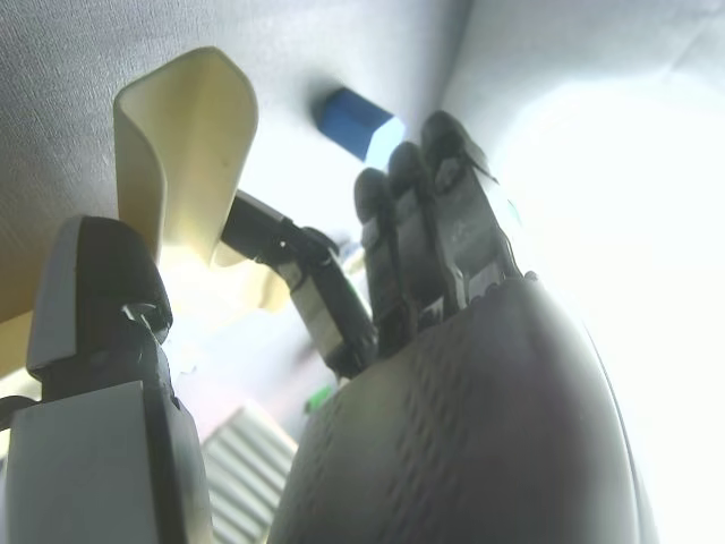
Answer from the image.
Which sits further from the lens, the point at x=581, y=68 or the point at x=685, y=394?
the point at x=685, y=394
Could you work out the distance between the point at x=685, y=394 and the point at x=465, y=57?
approx. 0.351 m
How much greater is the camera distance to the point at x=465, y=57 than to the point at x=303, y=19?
approx. 0.122 m
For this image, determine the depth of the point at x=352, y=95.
approx. 0.208 m
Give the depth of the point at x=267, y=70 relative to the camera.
approx. 0.165 m
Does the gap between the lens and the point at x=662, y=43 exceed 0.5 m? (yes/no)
no
